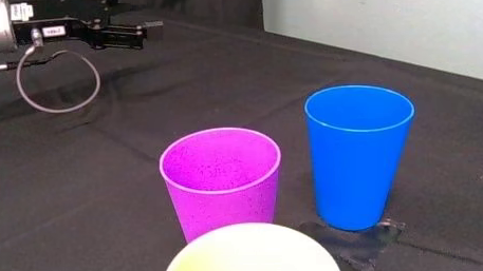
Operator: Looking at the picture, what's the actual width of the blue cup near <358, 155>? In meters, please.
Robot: About 0.052 meters across.
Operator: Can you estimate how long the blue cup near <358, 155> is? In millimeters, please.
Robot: It's about 97 millimeters long.
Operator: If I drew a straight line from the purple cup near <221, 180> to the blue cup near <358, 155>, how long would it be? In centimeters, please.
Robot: Around 8.3 centimeters, point to point.
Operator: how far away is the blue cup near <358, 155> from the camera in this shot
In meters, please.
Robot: I'd estimate 0.238 meters.
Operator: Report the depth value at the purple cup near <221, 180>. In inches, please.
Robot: Close to 10.3 inches.
